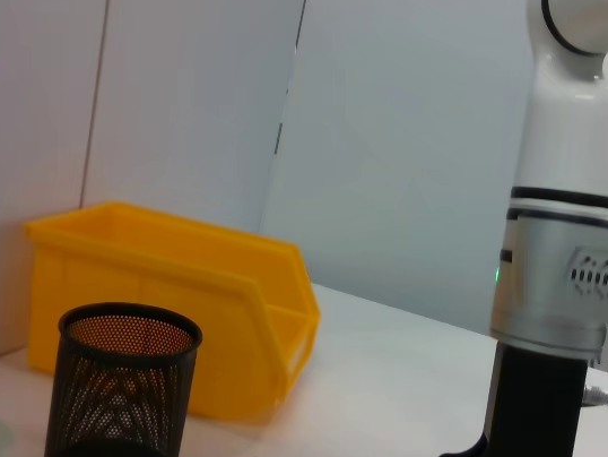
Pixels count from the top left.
* **less depth (the surface at <168, 281> vs the surface at <502, 398>):** The surface at <502, 398>.
* **the surface at <318, 424> → the surface at <168, 281> length:** 17.1 centimeters.
* **larger camera distance the surface at <81, 137> or the surface at <211, 289>:** The surface at <81, 137>.
* **distance from camera to the surface at <318, 424>:** 55.6 centimeters.
* **3D distance between the surface at <363, 191> and the surface at <502, 398>:** 57.5 centimeters.
